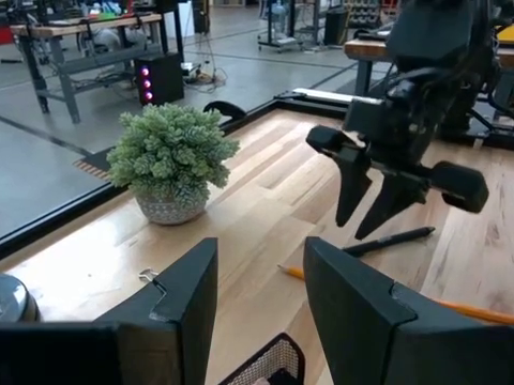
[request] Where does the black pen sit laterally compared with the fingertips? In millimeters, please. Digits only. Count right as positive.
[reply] +142
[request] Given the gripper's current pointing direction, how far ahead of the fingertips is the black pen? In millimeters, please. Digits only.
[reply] 255
